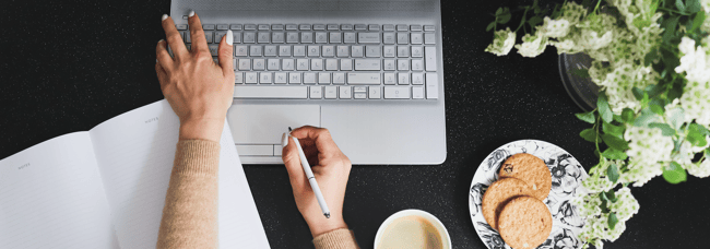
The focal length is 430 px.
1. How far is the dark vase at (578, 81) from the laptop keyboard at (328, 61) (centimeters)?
32.8cm
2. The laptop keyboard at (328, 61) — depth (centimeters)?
56.8cm
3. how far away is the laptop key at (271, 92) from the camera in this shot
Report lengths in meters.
0.563m
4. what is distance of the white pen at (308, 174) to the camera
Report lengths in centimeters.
51.6cm
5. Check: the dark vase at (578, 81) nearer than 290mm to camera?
no
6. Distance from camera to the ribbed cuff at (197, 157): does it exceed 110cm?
no
